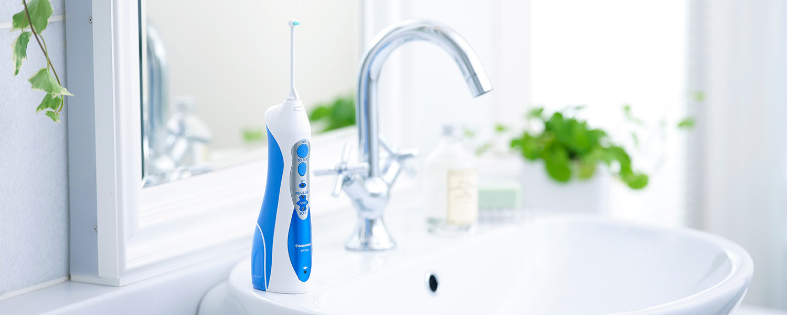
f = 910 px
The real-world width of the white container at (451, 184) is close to 3 inches.
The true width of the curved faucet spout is 6 inches.
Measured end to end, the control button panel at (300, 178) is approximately 3 inches.
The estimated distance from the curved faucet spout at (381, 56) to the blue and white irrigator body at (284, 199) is 10 inches.
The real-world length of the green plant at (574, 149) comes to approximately 10 inches.
